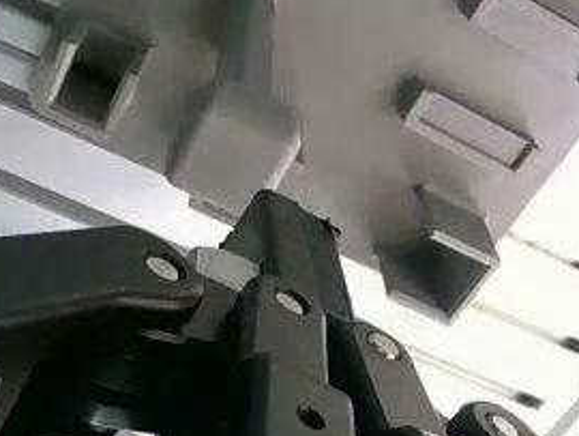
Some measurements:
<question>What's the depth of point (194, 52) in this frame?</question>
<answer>Approx. 35.0 centimetres</answer>
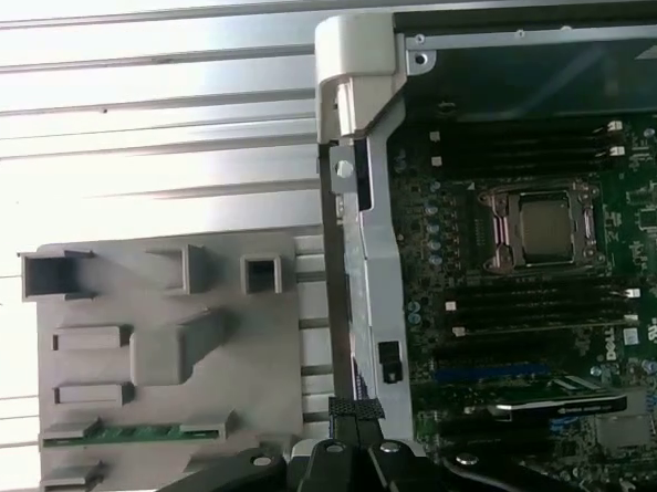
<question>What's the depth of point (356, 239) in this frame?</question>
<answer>Approx. 24.0 centimetres</answer>
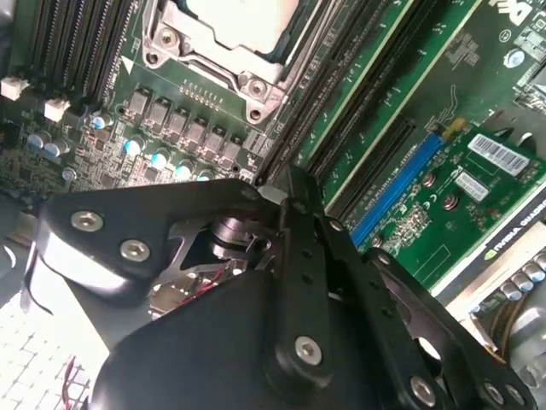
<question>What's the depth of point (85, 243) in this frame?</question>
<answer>Approx. 7.0 centimetres</answer>
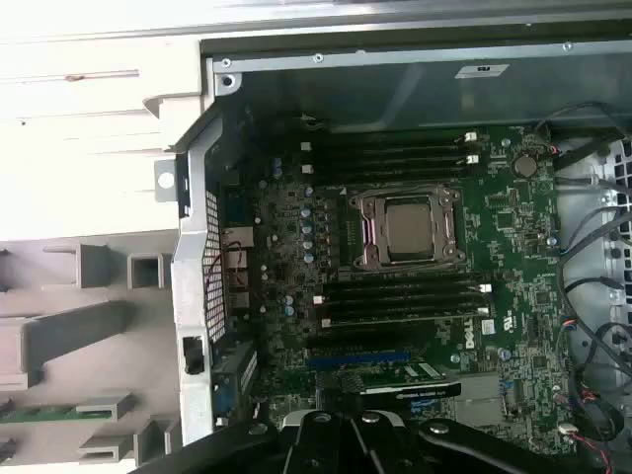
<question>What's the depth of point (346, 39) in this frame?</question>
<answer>Approx. 21.1 centimetres</answer>
